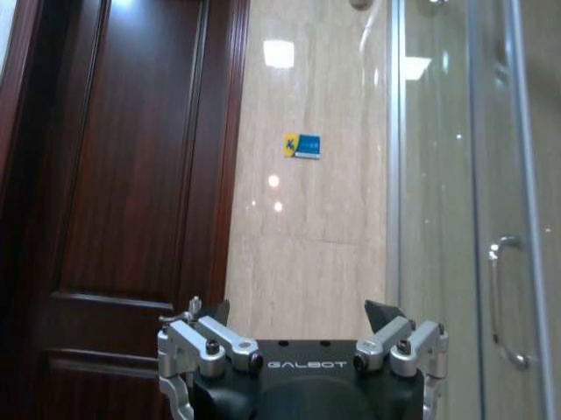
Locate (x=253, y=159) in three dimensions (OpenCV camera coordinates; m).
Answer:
(-0.100, -0.136, 0.938)

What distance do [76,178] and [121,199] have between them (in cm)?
17.4

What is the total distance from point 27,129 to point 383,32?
125.1cm

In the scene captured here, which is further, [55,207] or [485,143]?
[55,207]

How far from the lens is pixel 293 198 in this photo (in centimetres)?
93.2

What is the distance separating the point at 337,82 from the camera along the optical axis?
0.993 m

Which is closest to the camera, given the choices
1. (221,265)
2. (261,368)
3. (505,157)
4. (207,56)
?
(261,368)

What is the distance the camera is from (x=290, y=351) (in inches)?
5.23

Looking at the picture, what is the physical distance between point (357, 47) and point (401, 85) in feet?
0.615

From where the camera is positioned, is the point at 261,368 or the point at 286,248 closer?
the point at 261,368

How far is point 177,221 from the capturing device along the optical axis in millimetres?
997

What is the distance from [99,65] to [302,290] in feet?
3.203

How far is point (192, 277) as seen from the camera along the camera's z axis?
0.967 m

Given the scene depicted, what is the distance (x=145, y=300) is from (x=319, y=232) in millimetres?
607

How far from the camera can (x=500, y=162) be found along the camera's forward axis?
0.563 m

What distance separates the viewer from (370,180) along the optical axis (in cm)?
96.0

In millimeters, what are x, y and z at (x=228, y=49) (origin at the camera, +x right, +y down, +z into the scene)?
(-196, -434, 999)

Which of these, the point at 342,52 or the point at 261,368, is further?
the point at 342,52

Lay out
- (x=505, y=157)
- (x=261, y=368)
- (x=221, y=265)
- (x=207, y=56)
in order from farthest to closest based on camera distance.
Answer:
(x=207, y=56) → (x=221, y=265) → (x=505, y=157) → (x=261, y=368)

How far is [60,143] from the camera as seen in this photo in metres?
1.026

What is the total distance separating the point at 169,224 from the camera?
998 millimetres

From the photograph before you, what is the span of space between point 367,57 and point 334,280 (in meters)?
0.602

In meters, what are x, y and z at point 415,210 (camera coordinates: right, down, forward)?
(0.400, -0.010, 0.871)
